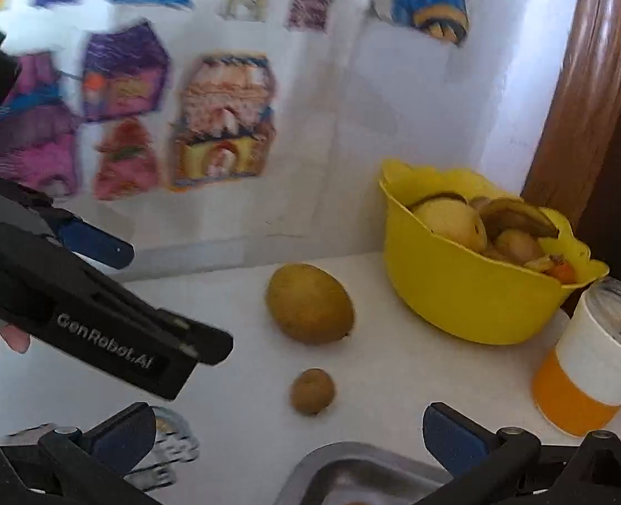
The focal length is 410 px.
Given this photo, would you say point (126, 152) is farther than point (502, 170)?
No

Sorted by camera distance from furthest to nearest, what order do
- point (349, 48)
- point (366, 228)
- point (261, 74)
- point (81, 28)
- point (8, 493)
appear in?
point (366, 228) > point (349, 48) > point (261, 74) > point (81, 28) > point (8, 493)

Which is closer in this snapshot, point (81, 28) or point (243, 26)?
point (81, 28)

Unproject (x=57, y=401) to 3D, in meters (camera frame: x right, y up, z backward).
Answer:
(-0.147, -0.083, -0.197)

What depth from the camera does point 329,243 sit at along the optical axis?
0.39 meters

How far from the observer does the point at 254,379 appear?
0.821 feet

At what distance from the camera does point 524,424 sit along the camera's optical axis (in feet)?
0.84

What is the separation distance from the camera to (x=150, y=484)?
0.566 feet

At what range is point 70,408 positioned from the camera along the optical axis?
197mm

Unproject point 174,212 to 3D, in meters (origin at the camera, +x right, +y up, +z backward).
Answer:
(-0.099, 0.031, -0.292)

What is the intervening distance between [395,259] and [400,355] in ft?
0.27

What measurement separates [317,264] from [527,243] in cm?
19.4

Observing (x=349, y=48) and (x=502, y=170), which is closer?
(x=349, y=48)

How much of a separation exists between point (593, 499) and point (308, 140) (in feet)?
1.01

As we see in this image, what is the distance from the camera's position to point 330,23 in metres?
0.28

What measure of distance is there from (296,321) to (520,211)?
0.22m

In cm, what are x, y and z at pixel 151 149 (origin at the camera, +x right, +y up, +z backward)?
(-10.5, 7.2, -25.9)

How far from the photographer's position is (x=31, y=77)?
192mm

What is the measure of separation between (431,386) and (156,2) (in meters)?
0.31

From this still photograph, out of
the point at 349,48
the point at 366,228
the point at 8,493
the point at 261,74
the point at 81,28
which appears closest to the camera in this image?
the point at 8,493

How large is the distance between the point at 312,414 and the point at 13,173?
0.806ft

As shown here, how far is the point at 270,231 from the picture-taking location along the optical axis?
351 millimetres

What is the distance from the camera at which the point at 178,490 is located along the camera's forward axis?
17.3cm
